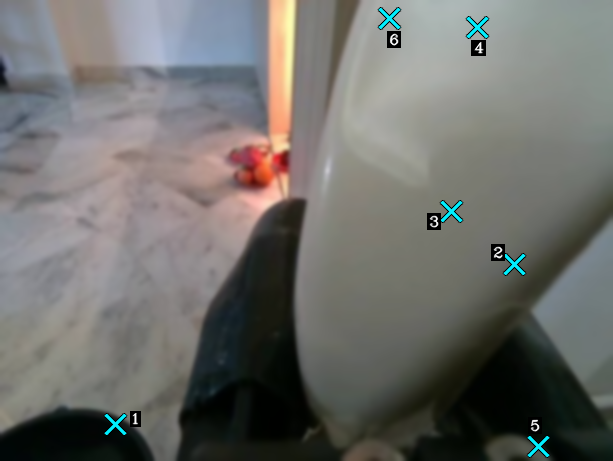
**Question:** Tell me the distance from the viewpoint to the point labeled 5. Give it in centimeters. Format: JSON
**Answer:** {"result_cm": 6.7}

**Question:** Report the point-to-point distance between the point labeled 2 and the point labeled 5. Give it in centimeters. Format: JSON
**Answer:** {"result_cm": 3.2}

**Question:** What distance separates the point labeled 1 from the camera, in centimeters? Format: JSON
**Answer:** {"result_cm": 53.3}

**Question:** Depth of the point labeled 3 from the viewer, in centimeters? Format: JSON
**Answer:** {"result_cm": 6.6}

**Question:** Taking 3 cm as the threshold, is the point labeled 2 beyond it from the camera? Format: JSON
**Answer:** {"result": true}

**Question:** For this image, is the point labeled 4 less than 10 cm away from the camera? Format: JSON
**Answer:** {"result": true}

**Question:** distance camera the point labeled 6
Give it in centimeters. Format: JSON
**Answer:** {"result_cm": 6.7}

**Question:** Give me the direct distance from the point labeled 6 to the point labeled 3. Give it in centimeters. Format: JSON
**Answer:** {"result_cm": 3.5}

